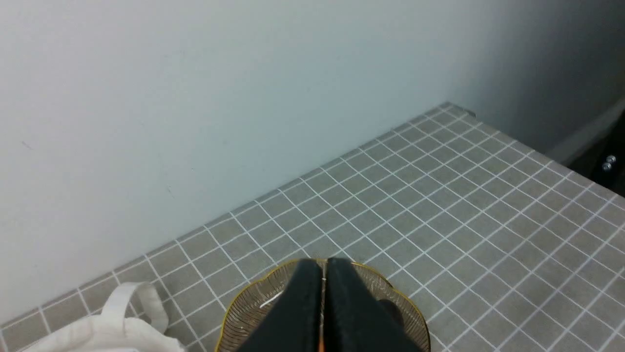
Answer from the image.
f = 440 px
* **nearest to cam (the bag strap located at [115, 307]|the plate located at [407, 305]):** bag strap
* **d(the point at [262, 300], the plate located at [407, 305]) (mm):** 181
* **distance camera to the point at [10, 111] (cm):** 41
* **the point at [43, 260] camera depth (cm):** 53
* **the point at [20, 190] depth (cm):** 46
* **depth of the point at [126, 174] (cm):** 52
